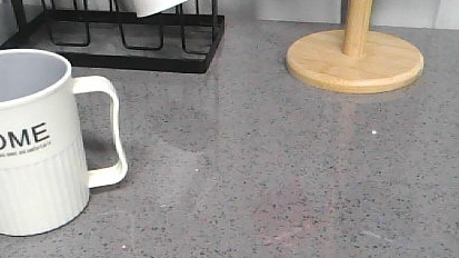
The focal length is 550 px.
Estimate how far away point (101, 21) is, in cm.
66.7
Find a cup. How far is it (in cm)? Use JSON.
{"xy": [5, 108], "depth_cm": 30.3}
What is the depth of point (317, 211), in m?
0.372
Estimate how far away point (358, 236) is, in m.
0.351
